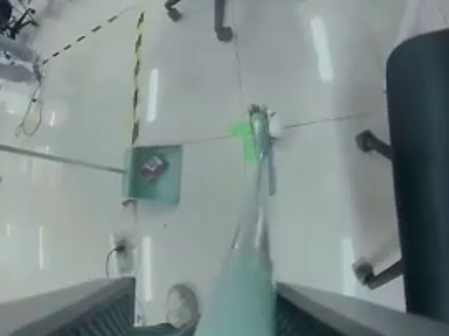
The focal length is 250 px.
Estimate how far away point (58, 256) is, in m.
1.352
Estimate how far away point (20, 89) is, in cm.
209.0
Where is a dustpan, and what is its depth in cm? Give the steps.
Position in the image: (154, 170)
Edges: (153, 145), (153, 203)
Apparent size = 203 - 145 = 58 px
Physical size ≈ 24.7 cm
Depth = focal length * physical size / apparent size = 250 * 24.7 / 58 = 106.5 cm
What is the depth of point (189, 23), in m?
1.151
